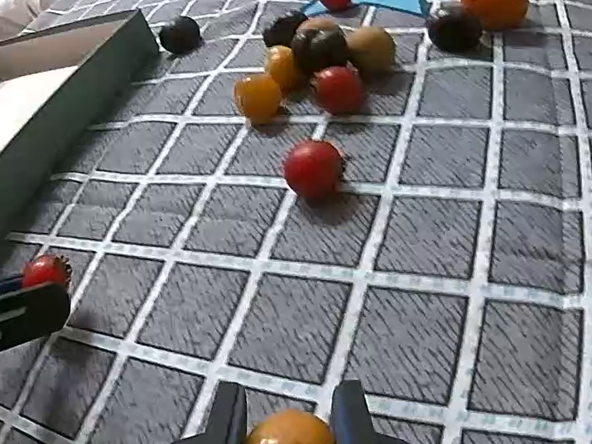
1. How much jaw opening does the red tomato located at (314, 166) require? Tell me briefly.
Best guess: 0.9 inches.
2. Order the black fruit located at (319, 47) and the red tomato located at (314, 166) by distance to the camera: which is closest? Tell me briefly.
The red tomato, it seems.
